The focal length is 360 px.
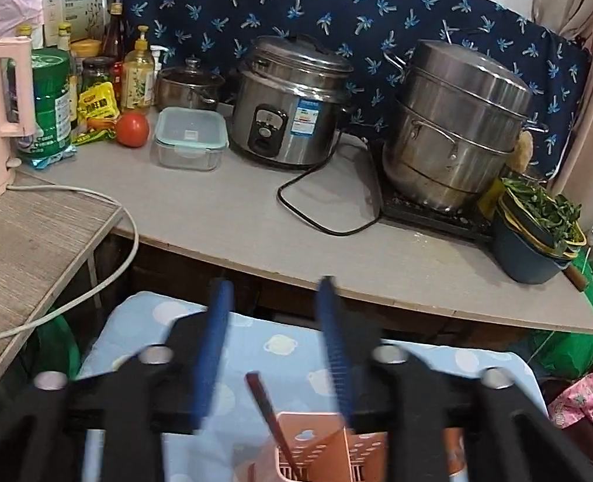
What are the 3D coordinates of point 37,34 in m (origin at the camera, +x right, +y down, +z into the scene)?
(-0.626, -0.478, 0.587)

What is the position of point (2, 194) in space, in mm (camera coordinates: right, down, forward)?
(-469, -57, 430)

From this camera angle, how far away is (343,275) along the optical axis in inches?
22.26

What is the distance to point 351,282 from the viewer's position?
55.8cm

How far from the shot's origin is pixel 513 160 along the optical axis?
751 millimetres

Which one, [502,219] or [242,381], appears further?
[502,219]

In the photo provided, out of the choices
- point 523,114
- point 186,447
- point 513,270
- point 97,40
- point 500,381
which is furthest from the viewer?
point 97,40

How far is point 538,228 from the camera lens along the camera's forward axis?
0.585 m

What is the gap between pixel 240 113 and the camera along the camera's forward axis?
0.723 meters

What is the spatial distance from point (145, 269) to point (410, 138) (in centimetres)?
60.5

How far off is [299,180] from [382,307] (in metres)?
0.324

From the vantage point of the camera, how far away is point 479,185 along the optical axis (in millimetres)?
679

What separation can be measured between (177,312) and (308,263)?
21.4 centimetres

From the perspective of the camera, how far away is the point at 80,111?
0.684 metres

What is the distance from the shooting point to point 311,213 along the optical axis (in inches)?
26.66

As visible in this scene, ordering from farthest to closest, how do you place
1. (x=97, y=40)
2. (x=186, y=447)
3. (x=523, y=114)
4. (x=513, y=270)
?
(x=97, y=40) → (x=513, y=270) → (x=523, y=114) → (x=186, y=447)

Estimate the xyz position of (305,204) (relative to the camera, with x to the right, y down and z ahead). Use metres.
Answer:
(0.018, -0.070, 0.697)

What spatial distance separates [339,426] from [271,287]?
39.8 cm

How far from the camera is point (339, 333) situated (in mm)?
96

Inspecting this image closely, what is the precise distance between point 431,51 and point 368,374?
26.73 inches

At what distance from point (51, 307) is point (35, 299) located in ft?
0.068

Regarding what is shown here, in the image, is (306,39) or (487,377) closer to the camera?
(487,377)

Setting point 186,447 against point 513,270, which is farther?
point 513,270
